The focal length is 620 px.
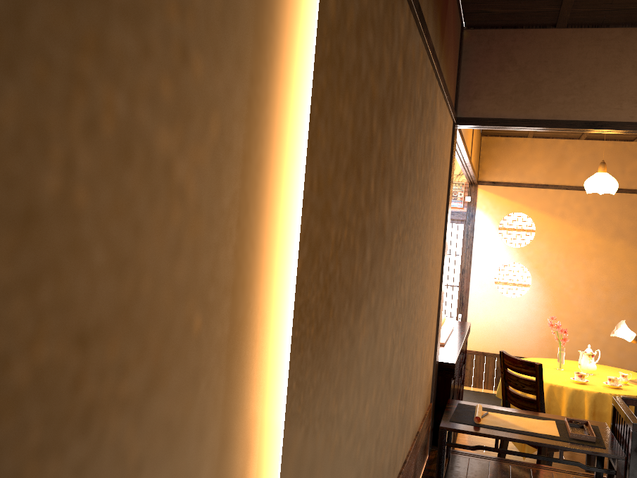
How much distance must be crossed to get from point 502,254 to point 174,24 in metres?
7.16

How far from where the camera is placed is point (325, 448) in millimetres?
1351

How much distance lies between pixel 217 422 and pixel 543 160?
23.3ft

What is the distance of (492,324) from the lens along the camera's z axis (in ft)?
24.6

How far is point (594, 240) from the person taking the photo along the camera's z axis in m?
7.18

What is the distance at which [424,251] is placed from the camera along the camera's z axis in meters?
2.82

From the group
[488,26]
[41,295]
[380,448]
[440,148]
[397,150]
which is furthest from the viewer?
[488,26]

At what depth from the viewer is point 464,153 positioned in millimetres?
5002

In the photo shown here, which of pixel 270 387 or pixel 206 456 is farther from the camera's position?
pixel 270 387

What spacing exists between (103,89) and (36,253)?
0.57ft

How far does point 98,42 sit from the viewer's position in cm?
58

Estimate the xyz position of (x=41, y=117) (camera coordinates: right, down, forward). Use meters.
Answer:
(-0.23, -0.10, 0.52)

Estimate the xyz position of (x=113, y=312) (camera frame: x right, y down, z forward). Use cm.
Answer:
(-21, 8, 65)

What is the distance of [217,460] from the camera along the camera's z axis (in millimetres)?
952

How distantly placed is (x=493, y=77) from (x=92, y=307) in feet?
11.7

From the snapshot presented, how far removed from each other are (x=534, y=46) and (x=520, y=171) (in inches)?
153

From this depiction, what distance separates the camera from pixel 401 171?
80.0 inches

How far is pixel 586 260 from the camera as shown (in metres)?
7.20

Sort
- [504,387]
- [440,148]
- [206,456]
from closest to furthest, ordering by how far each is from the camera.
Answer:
1. [206,456]
2. [440,148]
3. [504,387]

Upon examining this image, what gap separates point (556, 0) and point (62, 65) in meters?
3.31

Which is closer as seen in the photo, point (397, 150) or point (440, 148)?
point (397, 150)

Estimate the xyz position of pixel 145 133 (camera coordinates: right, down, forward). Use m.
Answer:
(-0.19, -0.11, 0.67)

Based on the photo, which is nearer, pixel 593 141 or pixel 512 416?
pixel 512 416
